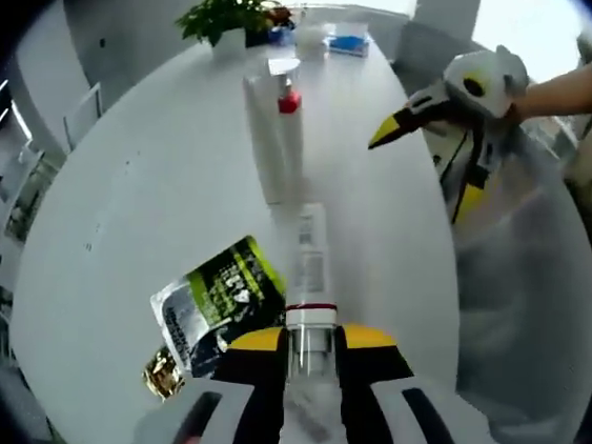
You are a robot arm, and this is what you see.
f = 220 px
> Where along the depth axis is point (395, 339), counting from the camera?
about 0.20 meters
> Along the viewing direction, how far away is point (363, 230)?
about 0.27 meters
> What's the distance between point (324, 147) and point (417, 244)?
about 0.21 meters
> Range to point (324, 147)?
about 0.35 meters
